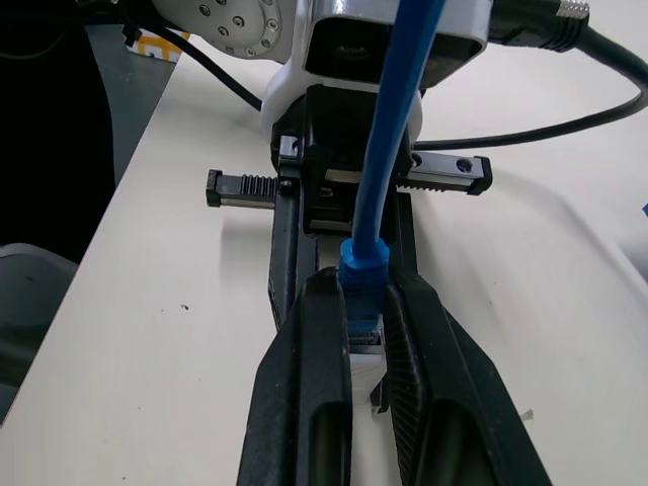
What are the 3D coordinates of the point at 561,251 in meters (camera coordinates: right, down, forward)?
(0.124, 0.005, 0.203)

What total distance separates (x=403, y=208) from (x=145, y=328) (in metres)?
0.108

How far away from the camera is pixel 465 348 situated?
2.65 inches

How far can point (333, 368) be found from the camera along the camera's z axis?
0.063 m

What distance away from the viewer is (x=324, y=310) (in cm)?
7.3

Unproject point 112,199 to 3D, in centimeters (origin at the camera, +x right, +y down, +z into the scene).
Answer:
(-10.1, -2.1, 19.5)

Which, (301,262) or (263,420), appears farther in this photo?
(301,262)

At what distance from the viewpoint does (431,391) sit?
60mm

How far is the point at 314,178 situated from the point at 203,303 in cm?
7.3

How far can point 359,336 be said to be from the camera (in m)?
0.099

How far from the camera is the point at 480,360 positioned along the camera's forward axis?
0.066m

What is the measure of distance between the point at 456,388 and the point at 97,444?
124mm

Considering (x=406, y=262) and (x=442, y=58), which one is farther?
(x=406, y=262)

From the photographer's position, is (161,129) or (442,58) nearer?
(442,58)

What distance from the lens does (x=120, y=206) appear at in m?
0.192

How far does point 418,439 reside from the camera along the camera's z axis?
6.3cm
